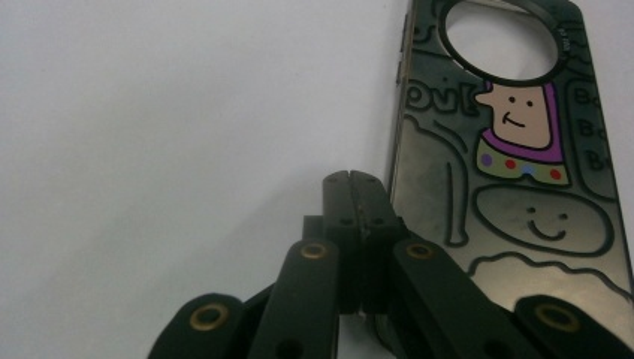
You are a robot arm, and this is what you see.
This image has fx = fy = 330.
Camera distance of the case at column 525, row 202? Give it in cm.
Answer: 10.7 centimetres
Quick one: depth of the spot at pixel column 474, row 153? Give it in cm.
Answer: 11.3 centimetres
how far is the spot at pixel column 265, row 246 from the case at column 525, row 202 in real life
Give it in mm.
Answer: 88 millimetres
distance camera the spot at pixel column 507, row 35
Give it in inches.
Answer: 6.1 inches
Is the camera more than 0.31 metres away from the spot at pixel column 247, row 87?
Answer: Nope
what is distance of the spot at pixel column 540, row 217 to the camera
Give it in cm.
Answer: 10.6 centimetres
